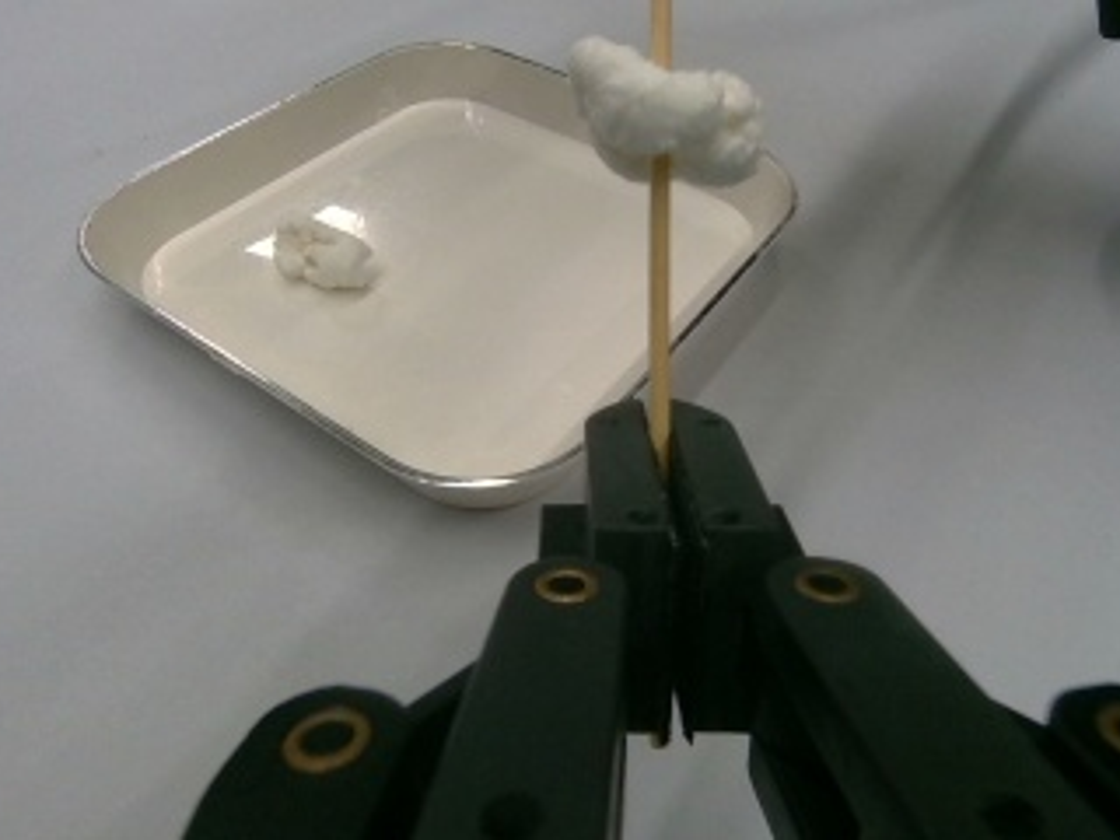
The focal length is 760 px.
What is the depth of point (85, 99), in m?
0.264
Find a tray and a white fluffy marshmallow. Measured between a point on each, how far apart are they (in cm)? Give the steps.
Tray: at (453, 365), depth ≈ 18.7 cm
White fluffy marshmallow: at (323, 257), depth ≈ 19.6 cm
Difference in the image plane ≈ 4.5 cm
Depth difference = 19.6 - 18.7 = 0.9 cm
Total distance = √(difference in the image plane² + depth difference²) = √(4.5² + 0.9²) = 4.6 cm
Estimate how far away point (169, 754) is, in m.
0.128
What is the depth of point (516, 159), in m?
0.247
